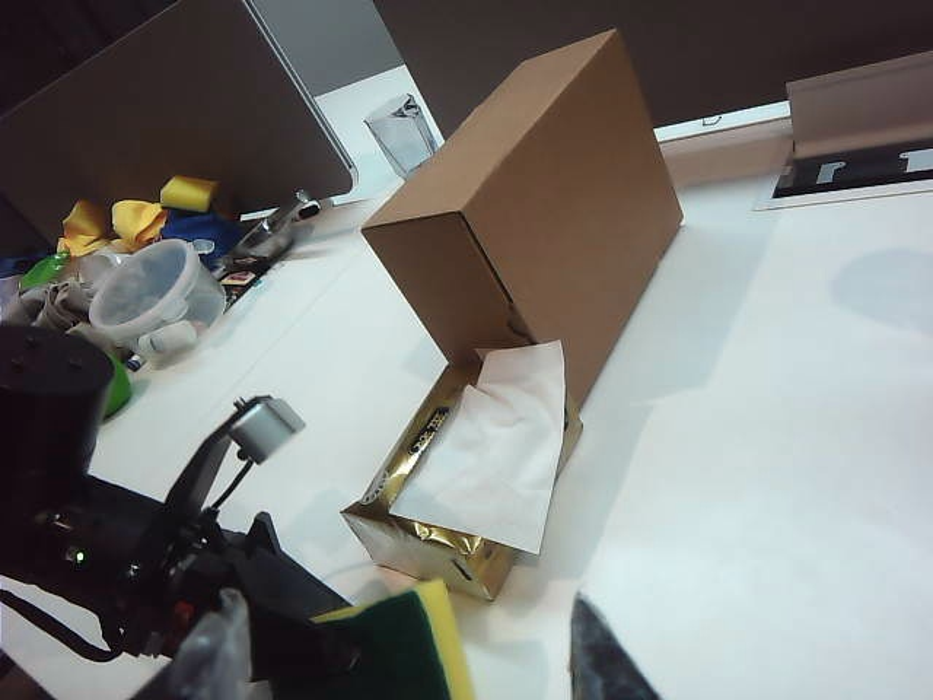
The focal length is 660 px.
For the next grasp on the brown cardboard box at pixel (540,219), shift left or shift right?

right

Tell me the along-axis distance from the gripper's tips to the gold tissue pack. Round it. Spell it out.

twenty-one centimetres

Distance of the brown cardboard box from the lens? Round it. Spell it out.

forty-two centimetres

